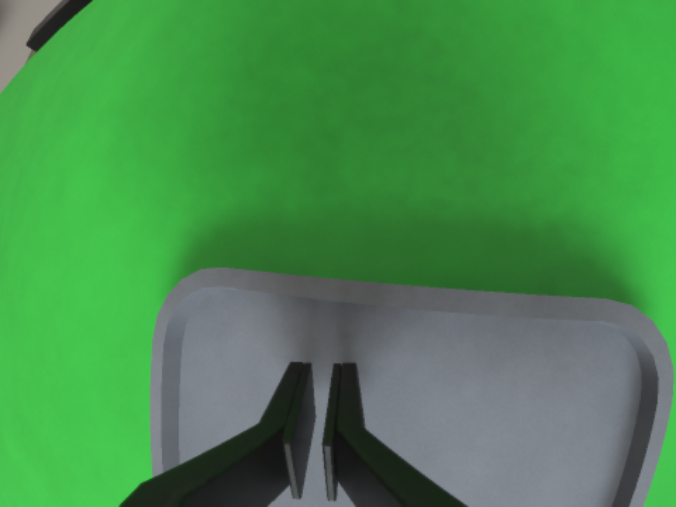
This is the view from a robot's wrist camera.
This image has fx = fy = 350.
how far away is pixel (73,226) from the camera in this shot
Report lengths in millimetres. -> 153 millimetres
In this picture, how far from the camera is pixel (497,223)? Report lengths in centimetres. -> 9.4 centimetres
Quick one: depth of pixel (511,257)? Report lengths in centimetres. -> 9.1 centimetres
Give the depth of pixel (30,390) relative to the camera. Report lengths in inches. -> 6.0 inches
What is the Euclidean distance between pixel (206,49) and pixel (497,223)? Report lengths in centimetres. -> 15.3 centimetres
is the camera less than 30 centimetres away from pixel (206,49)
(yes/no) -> Yes
